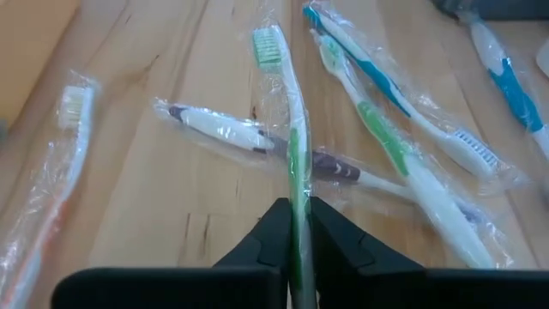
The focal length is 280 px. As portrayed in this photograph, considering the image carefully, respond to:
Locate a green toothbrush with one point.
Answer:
(292, 136)

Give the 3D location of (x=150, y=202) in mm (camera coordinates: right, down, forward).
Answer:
(-67, 24, 149)

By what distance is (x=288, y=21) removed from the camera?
23.7 cm

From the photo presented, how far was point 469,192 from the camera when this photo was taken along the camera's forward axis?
0.505ft

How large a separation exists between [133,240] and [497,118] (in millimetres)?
233

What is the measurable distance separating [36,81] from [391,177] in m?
0.24

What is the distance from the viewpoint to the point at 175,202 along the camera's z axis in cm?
14.9

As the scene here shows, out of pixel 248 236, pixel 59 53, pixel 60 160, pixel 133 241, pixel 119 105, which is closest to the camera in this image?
pixel 248 236

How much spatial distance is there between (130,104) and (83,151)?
1.65 inches

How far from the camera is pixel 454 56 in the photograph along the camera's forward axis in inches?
8.52

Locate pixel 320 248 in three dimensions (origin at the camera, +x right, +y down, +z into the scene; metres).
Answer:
(0.013, 0.027, 0.081)

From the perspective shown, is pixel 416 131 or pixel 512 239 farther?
pixel 416 131

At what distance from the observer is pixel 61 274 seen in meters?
0.13

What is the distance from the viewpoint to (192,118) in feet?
0.56

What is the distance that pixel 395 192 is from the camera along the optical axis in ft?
0.50

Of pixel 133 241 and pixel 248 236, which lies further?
pixel 133 241

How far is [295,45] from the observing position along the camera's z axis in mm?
219

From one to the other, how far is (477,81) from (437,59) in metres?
0.03
